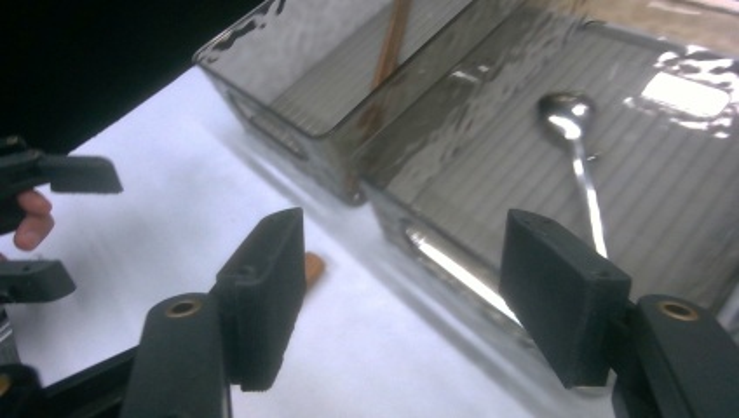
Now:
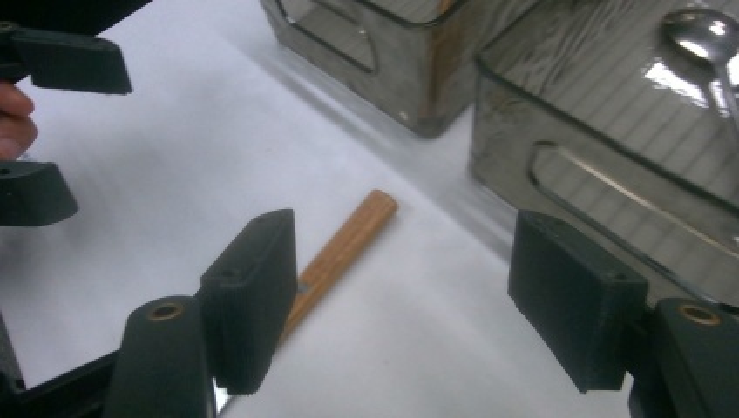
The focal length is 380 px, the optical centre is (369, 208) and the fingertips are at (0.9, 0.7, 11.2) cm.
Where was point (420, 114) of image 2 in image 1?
[346, 188]
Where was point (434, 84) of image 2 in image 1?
[345, 169]
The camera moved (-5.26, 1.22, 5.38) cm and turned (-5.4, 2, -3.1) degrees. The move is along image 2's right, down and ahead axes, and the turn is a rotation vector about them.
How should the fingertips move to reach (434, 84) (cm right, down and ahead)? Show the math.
Same point in image 1: (345, 169)
Lens distortion: small
Corrected for the turn = (345, 169) rotated by (5.4, -2, 3.1) degrees = (334, 131)
Shift in x = 334 − 434 = -100 px
Pixels from centre = 334 − 369 = -35 px
Depth = (focal length × move right − pixels from centre × move ahead) ÷ shift = (380 × (-5.26) − (-35) × 5.38) ÷ (-100) = (-1998.8 − (-188.3)) ÷ (-100) = -1810.5 ÷ (-100) = 18.1 cm
Right of the camera = (x − centre x) × depth ÷ focal length = (434 − 369) × 18.1 ÷ 380 = 3.1 cm
Down from the camera = (y − centre y) × depth ÷ focal length = (84 − 208) × 18.1 ÷ 380 = -5.9 cm
Offset = (right, down, depth) − fingertips = (3.1, -5.9, 18.1) − (0.9, 0.7, 11.2) = (2.2, -6.6, 6.9) cm
Would the fingertips close on that exact spot? no
